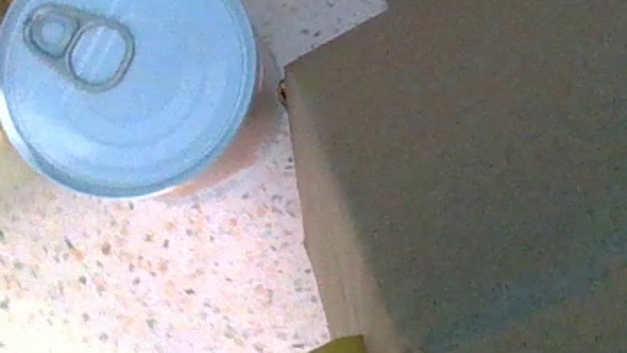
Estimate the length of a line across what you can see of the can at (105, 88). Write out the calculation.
Real size: about 7.4 cm
Edges: (11, 139), (244, 13)
Apparent size = sqrt((244 - 11)^2 + (139 - 13)^2) = 265 px
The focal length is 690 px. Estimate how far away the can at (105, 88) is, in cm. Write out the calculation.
Depth = focal length * real size / apparent size = 690 * 7.4 / 265 = 19.3 cm
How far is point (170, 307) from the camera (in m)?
0.244
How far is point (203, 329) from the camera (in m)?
0.243
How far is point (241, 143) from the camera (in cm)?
21.7
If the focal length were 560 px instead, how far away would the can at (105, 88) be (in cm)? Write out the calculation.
Depth = focal length * real size / apparent size = 560 * 7.4 / 265 = 15.6 cm
